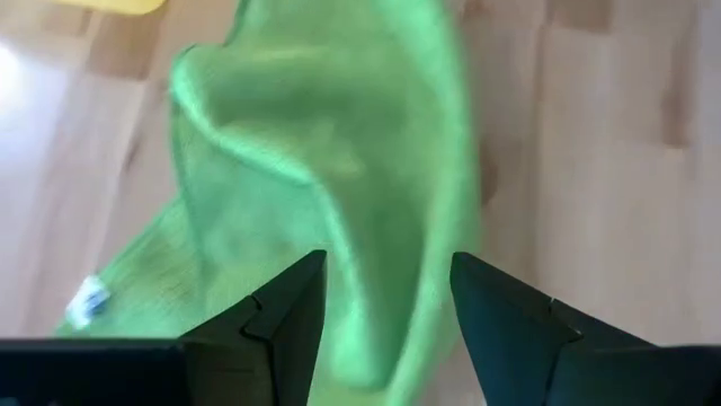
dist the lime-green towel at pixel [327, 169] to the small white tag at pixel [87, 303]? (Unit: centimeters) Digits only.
14.4

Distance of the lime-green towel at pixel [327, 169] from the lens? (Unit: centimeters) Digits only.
18.3

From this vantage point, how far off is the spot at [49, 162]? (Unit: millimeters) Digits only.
204

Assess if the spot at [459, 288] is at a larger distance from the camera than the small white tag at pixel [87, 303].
no

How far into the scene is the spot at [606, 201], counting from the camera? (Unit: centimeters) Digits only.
19.8

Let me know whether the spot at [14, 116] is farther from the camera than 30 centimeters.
no

